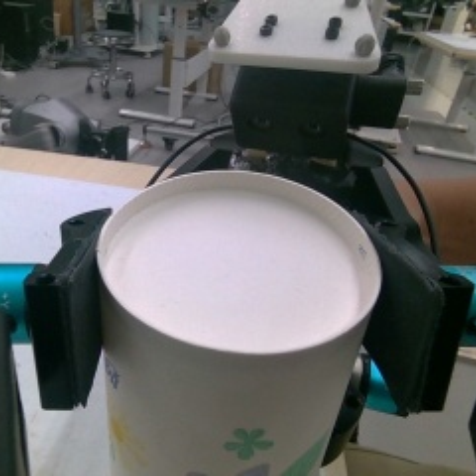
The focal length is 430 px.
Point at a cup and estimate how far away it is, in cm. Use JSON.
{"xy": [238, 264], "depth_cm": 8.6}
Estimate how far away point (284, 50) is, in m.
0.13
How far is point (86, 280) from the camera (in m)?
0.08
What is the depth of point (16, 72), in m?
3.56
